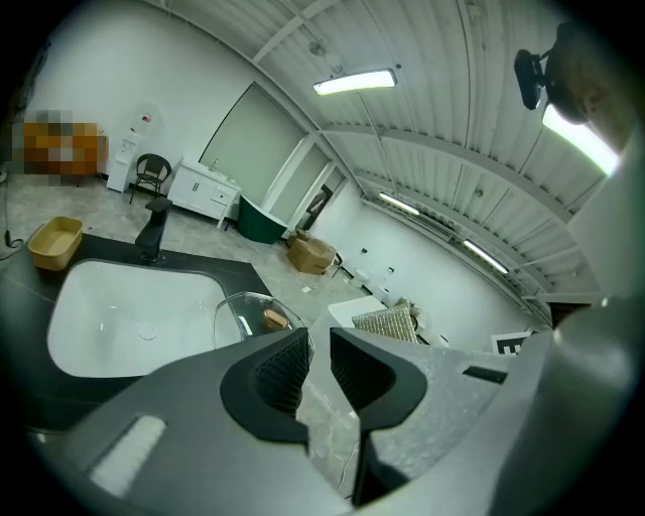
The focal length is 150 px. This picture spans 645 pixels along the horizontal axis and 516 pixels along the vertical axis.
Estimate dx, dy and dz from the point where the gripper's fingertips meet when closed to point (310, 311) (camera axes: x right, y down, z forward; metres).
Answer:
(-0.121, 0.761, 1.883)

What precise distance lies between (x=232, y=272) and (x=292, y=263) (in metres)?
2.586

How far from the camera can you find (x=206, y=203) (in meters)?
2.038

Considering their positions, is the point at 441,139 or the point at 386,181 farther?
the point at 386,181

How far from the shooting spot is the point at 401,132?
1752mm

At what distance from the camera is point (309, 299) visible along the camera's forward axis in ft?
7.419

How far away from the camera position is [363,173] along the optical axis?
397.6cm

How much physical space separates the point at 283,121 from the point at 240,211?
2083mm

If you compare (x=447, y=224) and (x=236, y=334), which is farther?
(x=447, y=224)

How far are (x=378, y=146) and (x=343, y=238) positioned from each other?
348.0 centimetres

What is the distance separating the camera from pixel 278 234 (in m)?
3.228

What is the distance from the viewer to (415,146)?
5.467 ft

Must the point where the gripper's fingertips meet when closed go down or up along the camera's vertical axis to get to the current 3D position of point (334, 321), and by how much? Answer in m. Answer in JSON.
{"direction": "down", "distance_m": 0.480}

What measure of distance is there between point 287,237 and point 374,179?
2.838 meters

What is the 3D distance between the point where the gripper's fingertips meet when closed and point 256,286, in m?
0.524

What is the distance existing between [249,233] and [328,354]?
8.276ft

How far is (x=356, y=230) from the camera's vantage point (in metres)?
5.392

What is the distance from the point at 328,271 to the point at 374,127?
3.385 meters

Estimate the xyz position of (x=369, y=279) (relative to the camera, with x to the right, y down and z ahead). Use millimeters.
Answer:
(1594, 862, 4642)

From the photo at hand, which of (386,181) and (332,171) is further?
(332,171)

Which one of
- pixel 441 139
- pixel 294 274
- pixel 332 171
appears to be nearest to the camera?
pixel 441 139

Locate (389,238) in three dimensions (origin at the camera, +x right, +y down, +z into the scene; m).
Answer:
(2.284, -0.463, 4.653)

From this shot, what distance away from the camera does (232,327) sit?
0.348 m

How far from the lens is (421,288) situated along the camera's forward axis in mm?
3822

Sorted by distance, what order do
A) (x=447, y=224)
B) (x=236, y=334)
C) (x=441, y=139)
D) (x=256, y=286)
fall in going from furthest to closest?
(x=447, y=224) → (x=441, y=139) → (x=256, y=286) → (x=236, y=334)

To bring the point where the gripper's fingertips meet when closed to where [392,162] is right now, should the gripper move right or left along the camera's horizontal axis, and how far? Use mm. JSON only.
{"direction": "right", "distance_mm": 1514}

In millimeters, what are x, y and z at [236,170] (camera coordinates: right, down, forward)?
(-1623, -1607, 2554)
